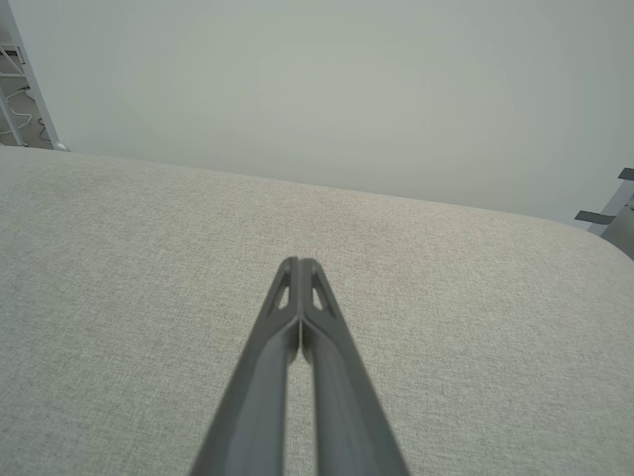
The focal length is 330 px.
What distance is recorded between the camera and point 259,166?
67.4cm

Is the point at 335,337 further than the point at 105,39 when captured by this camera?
No

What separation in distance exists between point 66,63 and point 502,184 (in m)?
0.887

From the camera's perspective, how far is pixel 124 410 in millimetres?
192

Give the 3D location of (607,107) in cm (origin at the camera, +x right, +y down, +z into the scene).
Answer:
(44.5, -20.0, 51.4)

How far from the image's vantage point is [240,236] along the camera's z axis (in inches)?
12.99

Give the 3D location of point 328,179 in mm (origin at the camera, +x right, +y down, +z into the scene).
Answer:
(23, -118, 663)

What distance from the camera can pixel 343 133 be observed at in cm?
60.5

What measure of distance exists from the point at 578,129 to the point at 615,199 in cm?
16.4

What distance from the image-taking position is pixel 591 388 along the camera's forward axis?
25.0 centimetres

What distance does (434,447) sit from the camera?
7.97 inches

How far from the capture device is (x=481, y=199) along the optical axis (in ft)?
2.099

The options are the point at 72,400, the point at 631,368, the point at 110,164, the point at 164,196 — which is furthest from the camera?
the point at 110,164

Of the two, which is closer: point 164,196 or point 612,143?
point 164,196

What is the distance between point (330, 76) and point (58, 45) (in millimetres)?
551

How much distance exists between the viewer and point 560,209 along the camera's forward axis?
2.065 feet

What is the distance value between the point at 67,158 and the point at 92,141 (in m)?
0.335

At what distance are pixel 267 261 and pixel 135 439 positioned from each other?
0.169 meters

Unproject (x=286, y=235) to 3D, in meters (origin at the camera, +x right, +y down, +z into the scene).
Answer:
(-0.032, -0.003, 0.342)

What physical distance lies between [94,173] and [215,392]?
0.356 m

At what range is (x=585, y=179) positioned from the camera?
1.933 feet

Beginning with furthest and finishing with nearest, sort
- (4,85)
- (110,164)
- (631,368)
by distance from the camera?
(4,85), (110,164), (631,368)

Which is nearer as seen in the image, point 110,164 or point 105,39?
point 110,164
